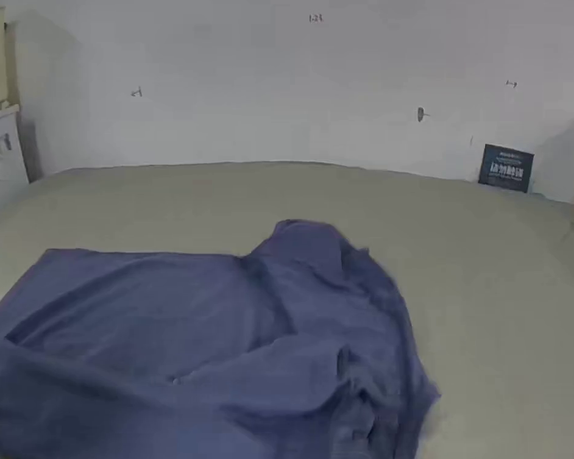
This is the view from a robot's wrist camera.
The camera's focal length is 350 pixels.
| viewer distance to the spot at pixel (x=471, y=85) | 938 mm |
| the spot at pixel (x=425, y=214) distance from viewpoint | 684 mm |
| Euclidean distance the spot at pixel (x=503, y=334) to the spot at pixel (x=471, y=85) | 892 mm |
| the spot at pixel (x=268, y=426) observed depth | 257 mm |
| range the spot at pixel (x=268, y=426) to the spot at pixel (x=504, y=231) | 593 mm |
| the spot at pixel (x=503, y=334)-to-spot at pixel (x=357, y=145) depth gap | 768 mm |
